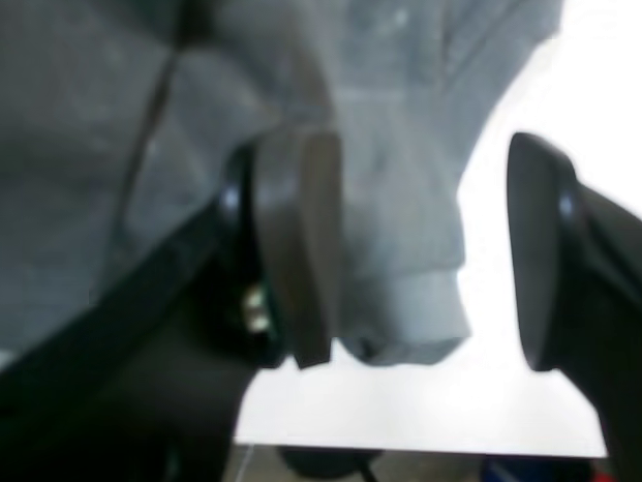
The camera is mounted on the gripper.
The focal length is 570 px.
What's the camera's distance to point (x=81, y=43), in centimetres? 13.6
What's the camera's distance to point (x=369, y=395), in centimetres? 19.0
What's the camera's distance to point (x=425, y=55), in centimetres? 15.9
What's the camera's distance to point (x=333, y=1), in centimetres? 15.1
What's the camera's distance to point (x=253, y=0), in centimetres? 14.2
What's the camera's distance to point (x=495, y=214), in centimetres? 18.4
